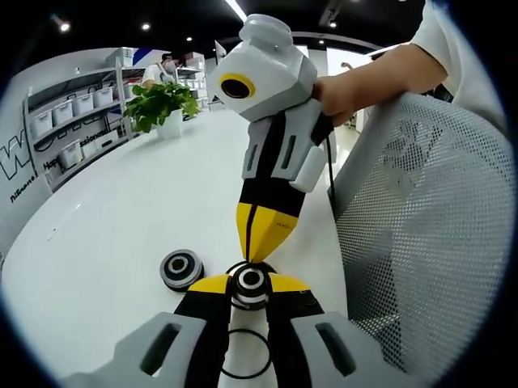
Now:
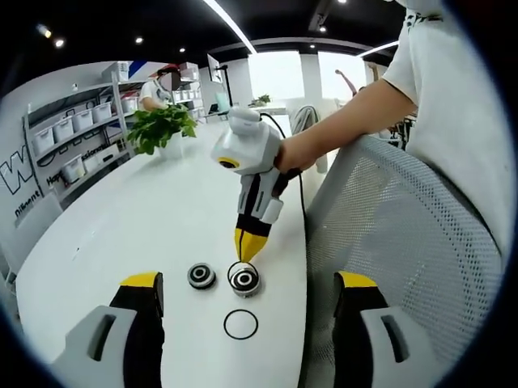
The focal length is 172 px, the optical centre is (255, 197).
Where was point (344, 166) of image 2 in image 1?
[382, 129]
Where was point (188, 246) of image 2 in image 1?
[170, 227]
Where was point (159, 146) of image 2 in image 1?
[156, 124]
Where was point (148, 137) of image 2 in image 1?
[145, 113]
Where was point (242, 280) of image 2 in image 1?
[247, 280]
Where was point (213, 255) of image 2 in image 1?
[203, 239]
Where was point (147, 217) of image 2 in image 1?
[130, 192]
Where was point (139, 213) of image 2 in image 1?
[122, 189]
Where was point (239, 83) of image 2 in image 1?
hidden
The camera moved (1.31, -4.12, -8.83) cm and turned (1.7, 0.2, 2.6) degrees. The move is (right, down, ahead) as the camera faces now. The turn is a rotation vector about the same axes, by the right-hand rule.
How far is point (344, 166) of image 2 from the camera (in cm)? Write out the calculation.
Match in image 1: (382, 129)
Lens distortion: too large to triangulate
Depth by eye ≈ 26.0 cm
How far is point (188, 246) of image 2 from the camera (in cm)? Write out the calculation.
Match in image 1: (170, 227)
Lens distortion: too large to triangulate
Depth by eye ≈ 29.3 cm
